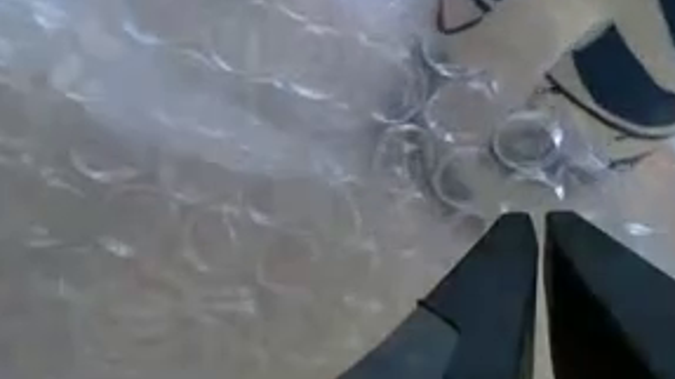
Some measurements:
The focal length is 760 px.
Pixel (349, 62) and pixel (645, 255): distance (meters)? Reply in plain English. The direct distance between pixel (349, 62) and pixel (645, 255) works out to 0.124 meters.
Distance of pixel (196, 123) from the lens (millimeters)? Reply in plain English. The range from the camera to pixel (196, 123) is 219 millimeters.
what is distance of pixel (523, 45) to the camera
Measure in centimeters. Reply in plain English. Pixel (523, 45) appears at a camera distance of 18.2 centimeters.
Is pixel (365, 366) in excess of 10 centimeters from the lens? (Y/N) N
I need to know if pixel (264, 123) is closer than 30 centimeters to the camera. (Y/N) Y
